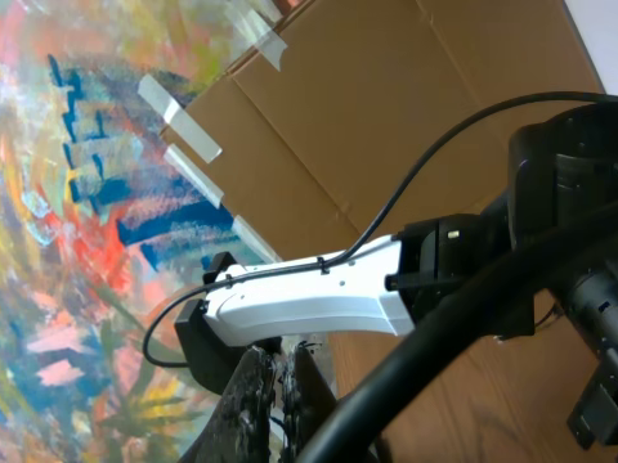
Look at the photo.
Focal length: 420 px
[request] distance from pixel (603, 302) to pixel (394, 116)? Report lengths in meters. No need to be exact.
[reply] The distance is about 0.77 m.
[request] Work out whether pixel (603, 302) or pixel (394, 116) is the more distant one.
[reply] Looks like pixel (394, 116).
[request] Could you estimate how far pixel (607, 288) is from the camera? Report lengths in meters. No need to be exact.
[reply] Maybe 0.24 m.
